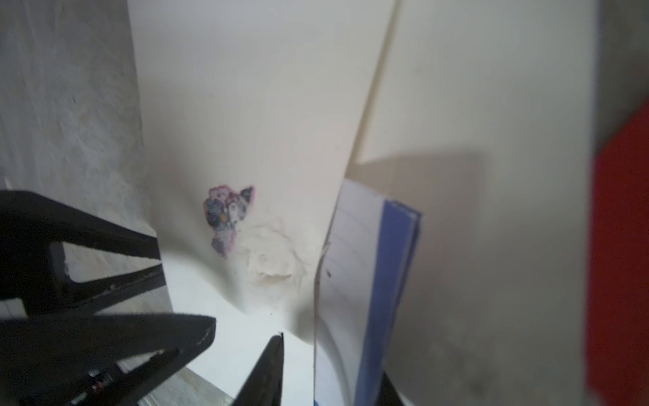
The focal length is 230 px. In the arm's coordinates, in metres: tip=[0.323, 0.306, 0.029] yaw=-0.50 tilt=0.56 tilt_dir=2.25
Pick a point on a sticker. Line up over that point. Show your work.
Sticker: pixel (226, 206)
Where the gripper would land: (316, 339)
Offset right in the image ≈ -0.045 m
Offset up in the image ≈ 0.051 m
Image right, in the arm's axes = (cos(yaw), sin(yaw)) = (cos(-0.50), sin(-0.50)) = (0.878, -0.479)
Image up, in the arm's axes = (-sin(yaw), cos(yaw)) = (0.479, 0.878)
Move = offset right · image right + offset up · image up = -0.045 · (0.878, -0.479) + 0.051 · (0.479, 0.878) = (-0.015, 0.066) m
Goal = tip + move = (0.323, 0.306) + (-0.015, 0.066) = (0.308, 0.372) m
Distance to move = √((-0.015)² + 0.066²) = 0.068 m
Lined up to begin with (within 0.02 m)? 0.068 ≥ 0.02, so no
